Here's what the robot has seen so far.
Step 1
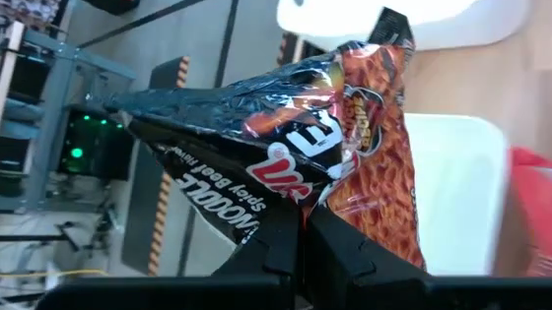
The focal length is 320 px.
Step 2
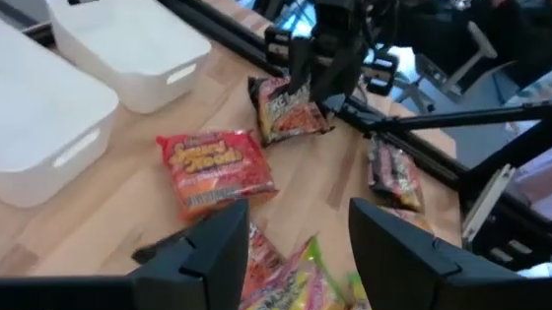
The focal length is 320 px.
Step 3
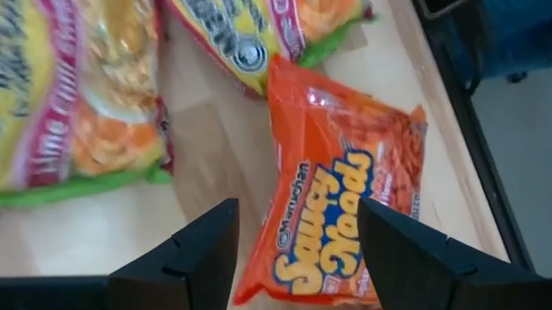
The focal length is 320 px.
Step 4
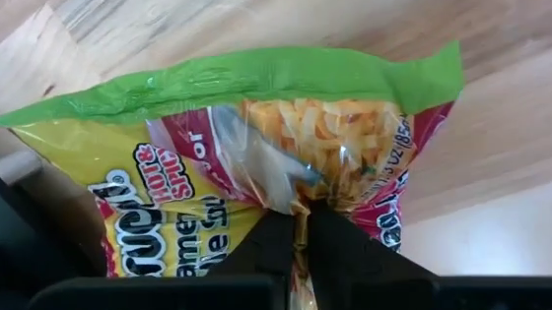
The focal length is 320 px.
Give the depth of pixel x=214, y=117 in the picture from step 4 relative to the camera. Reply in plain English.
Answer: Close to 0.3ft.
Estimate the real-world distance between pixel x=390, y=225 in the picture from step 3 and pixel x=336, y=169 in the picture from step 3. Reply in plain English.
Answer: roughly 0.4ft
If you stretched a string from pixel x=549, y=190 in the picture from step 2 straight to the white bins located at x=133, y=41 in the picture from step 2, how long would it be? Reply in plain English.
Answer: ~10.7ft
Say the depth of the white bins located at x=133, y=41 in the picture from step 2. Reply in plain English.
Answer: Somewhere near 1.7ft.
